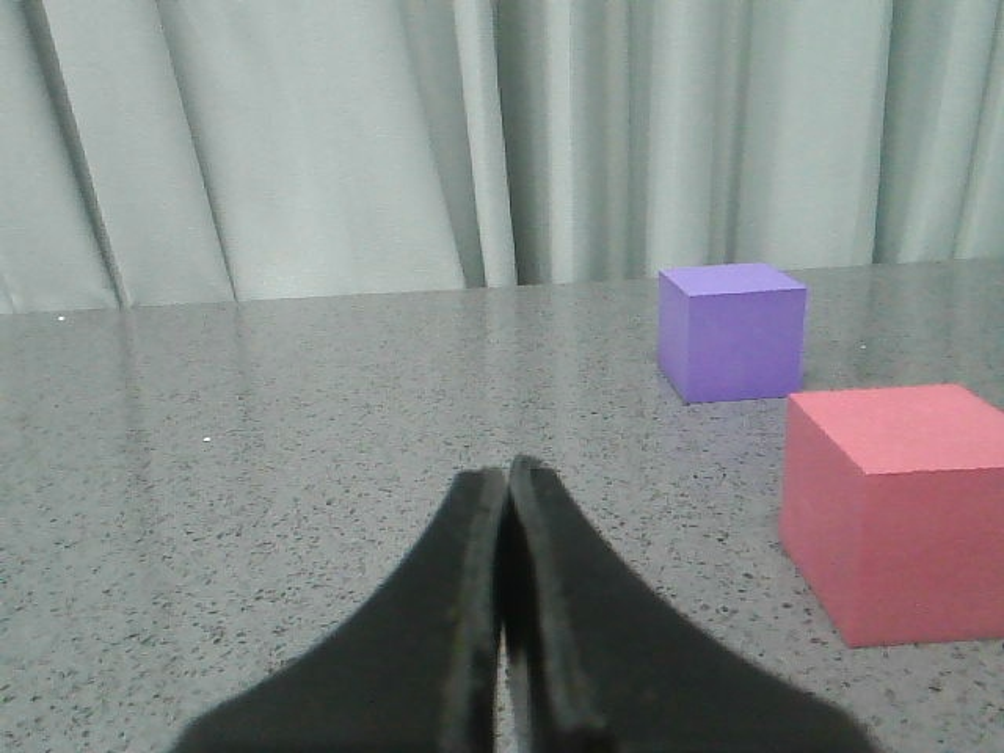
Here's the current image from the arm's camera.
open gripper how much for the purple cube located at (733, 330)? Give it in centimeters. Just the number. 8.0
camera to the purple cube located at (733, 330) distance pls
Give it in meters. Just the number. 0.395
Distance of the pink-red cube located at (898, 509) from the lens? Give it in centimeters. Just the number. 21.8
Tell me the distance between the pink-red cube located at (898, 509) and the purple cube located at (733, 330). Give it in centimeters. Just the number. 18.5
